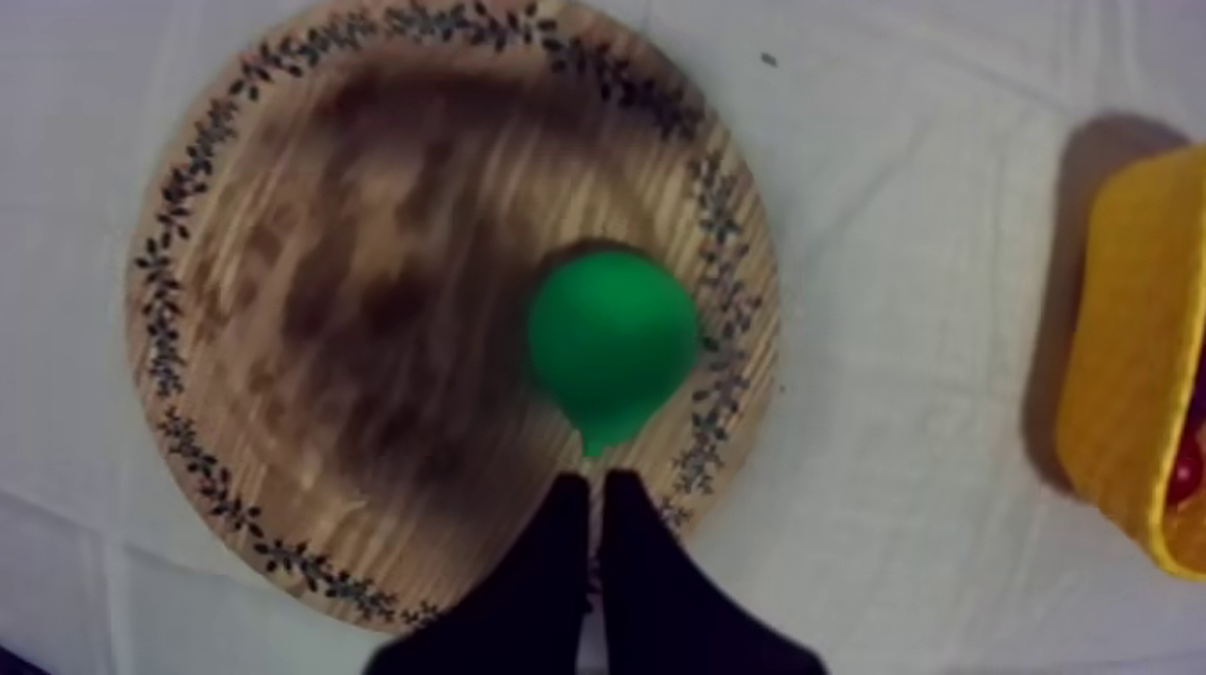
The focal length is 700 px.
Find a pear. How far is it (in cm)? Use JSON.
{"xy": [611, 338], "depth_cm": 24.6}
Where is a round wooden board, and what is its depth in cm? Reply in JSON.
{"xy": [359, 270], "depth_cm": 28.8}
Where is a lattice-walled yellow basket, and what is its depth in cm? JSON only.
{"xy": [1122, 395], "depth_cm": 25.6}
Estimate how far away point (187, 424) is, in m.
0.284
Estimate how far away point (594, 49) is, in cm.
27.7
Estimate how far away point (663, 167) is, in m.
0.285
